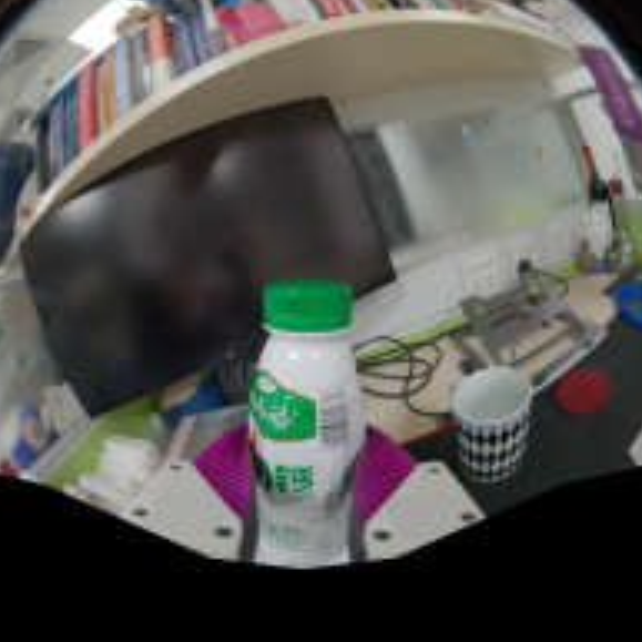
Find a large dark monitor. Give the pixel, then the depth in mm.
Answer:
[197,251], 359 mm

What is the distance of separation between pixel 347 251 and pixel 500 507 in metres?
0.390

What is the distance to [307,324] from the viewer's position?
0.101 metres

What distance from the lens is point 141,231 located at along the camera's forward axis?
32.8 centimetres

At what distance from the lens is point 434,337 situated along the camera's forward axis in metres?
0.529

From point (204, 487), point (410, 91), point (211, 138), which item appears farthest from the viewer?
point (410, 91)

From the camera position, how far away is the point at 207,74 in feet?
0.661

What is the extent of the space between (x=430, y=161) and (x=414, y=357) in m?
0.360

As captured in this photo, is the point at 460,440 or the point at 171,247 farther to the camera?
the point at 171,247

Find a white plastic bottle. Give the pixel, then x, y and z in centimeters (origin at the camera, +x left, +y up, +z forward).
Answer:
[304, 417], at (0.6, -3.5, 10.2)

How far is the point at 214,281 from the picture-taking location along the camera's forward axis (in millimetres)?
375

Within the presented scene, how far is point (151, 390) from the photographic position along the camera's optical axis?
1.246 ft

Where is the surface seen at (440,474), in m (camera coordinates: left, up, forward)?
(-0.044, -0.056, 0.089)

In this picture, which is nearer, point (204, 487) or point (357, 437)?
point (204, 487)

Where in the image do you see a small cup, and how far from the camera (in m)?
(497, 424), 0.194 m

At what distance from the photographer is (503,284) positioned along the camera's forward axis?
499mm

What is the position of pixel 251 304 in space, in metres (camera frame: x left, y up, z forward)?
(0.097, 0.023, 0.398)

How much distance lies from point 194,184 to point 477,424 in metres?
0.426

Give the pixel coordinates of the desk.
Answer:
[563,434]

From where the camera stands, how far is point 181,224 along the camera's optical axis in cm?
34.4

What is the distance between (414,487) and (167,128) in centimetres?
42.6
